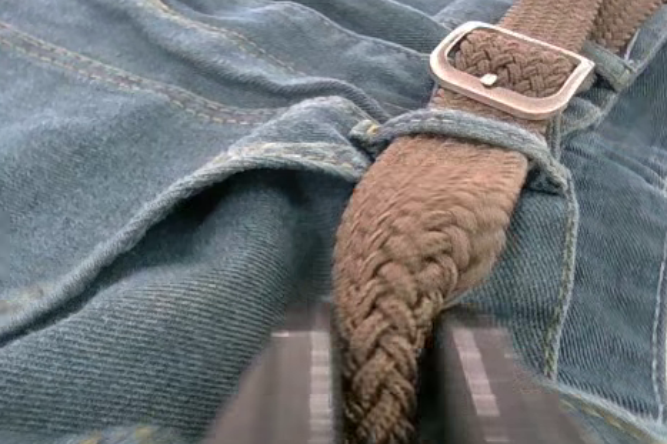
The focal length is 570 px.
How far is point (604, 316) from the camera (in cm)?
12.2
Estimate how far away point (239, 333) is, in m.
0.093
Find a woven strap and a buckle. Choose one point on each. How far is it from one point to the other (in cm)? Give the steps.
Woven strap: pixel (420, 237), depth ≈ 8.4 cm
Buckle: pixel (477, 87), depth ≈ 12.3 cm
Difference across the image ≈ 4.0 cm
Depth difference = 12.3 - 8.4 = 3.9 cm
Straight-line distance = sqrt(difference across the image^2 + depth difference^2) = sqrt(4.0^2 + 3.9^2) = 5.6 cm
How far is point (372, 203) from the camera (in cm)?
9.1
